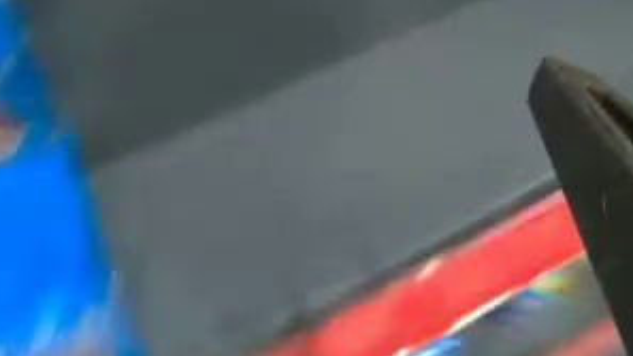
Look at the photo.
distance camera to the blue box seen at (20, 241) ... 23.4 centimetres
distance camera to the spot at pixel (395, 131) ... 37.7 centimetres
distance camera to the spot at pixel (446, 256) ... 33.5 centimetres
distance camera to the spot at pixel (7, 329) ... 21.8 centimetres
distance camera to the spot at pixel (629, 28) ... 43.0 centimetres
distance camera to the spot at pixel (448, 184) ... 36.0 centimetres
